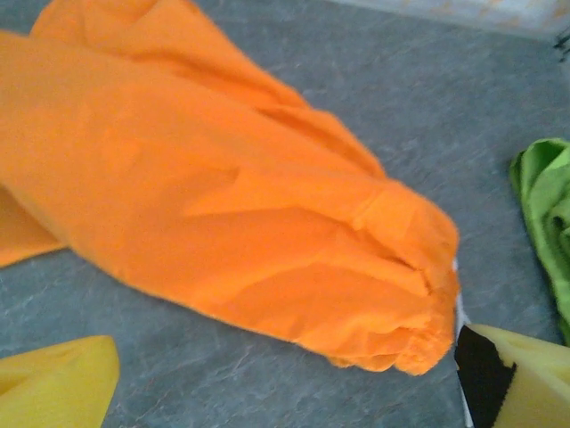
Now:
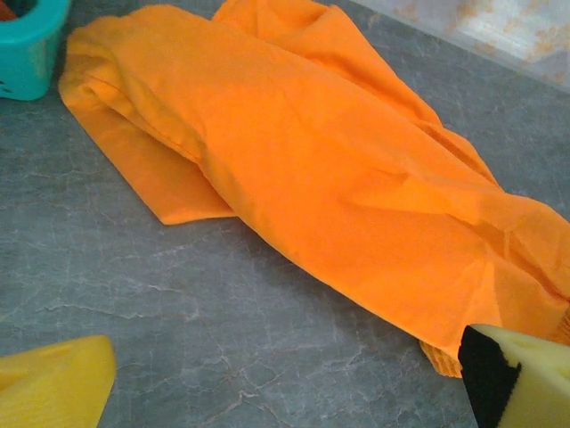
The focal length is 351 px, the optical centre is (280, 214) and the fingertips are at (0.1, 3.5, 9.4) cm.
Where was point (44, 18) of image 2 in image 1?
out of view
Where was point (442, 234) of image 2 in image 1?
[285, 228]
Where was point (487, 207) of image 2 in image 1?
[333, 192]
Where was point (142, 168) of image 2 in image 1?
out of view
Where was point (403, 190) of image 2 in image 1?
[236, 186]
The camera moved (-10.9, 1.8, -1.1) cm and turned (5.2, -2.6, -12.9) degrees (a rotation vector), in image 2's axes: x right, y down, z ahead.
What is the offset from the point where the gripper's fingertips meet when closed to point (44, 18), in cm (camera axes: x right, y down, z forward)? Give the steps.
In image 1: out of view, so can't triangulate
Depth ≈ 20.5 cm
Right of the camera ≈ -13.9 cm
Down from the camera ≈ -11.6 cm
From the fingertips = (right, down, depth) − fingertips = (-13.9, -11.6, 20.5) − (0.1, 3.5, 9.4) = (-14.0, -15.1, 11.1) cm
Would the fingertips close on that exact spot? no
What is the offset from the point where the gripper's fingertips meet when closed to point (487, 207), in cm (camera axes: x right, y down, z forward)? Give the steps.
In image 1: (333, 192)
Lens distortion: small
Without the rotation = (333, 192) rotated by (-5.2, 2.6, 12.9) degrees = (349, 238)
Disparity in x = 349 − 487 = -138 px
Pixels from centre = 349 − 280 = 69 px
Depth = (focal length × move right − pixels from centre × move ahead) / disparity = (351 × (-10.9) − 69 × (-1.1)) / (-138) = (-3825.9 − (-75.9)) / (-138) = -3750 / (-138) = 27.2 cm
Right of the camera ≈ 16.2 cm
Down from the camera ≈ -0.6 cm
From the fingertips = (right, down, depth) − fingertips = (16.2, -0.6, 27.2) − (0.1, 3.5, 9.4) = (16.1, -4.1, 17.8) cm
Would the fingertips close on that exact spot? no
